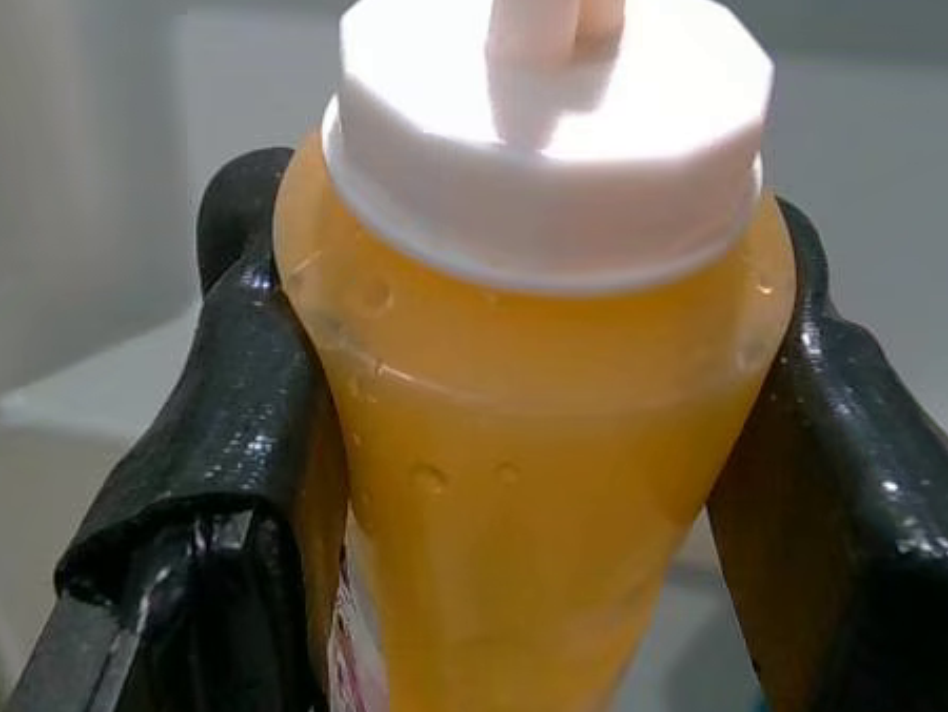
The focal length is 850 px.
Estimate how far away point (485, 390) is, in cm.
6.1
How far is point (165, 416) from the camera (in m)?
0.062
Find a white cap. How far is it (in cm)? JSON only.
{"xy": [586, 178], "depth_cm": 5.7}
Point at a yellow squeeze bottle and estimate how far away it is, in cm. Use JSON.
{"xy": [534, 245], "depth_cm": 5.9}
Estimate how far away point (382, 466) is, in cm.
7.0
